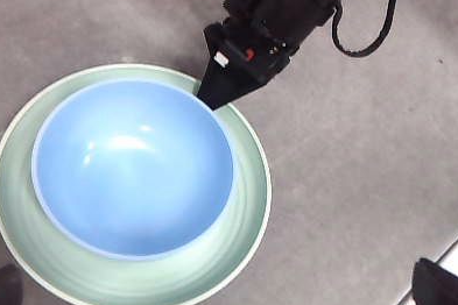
[request] the bowl at (134, 165) how wide
Report lengths in cm. Answer in a sentence.
[reply] To fit around the bowl at (134, 165), the fingers should spread 13.5 cm.
[request] The bowl at (134, 165) is how far from the camera? Report lengths in cm. Tell me briefly.
[reply] The scene depth at the bowl at (134, 165) is 40.3 cm.
